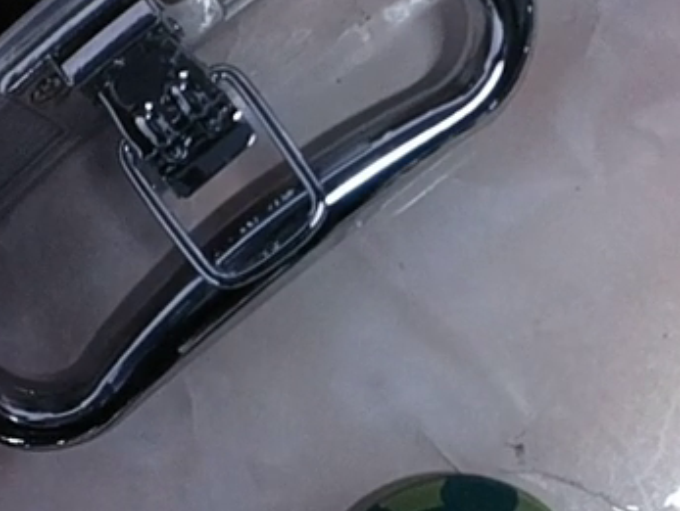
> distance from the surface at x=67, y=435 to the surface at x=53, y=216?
3.6 cm
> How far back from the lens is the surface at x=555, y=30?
10.4 cm
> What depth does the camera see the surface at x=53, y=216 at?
10.8 cm
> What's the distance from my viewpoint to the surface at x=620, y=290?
9.9 cm
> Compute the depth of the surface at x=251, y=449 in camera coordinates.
10.1 cm
